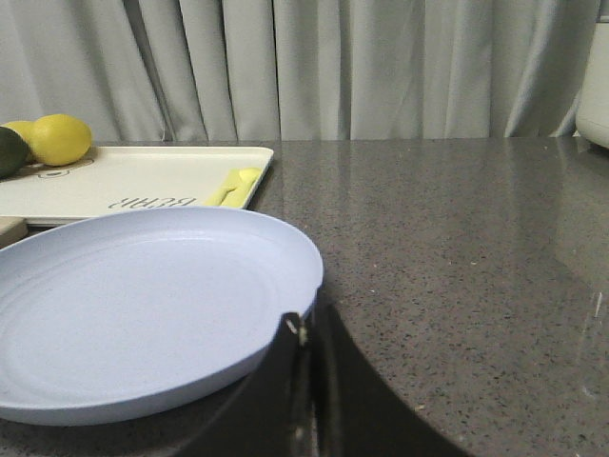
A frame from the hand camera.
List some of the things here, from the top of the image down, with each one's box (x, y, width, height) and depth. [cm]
- gray curtain: [0, 0, 599, 141]; 72.4 cm
- yellow lemon: [29, 113, 63, 53]; 60.1 cm
- yellow lemon: [0, 120, 34, 43]; 59.7 cm
- white cutting board: [0, 146, 273, 81]; 57.1 cm

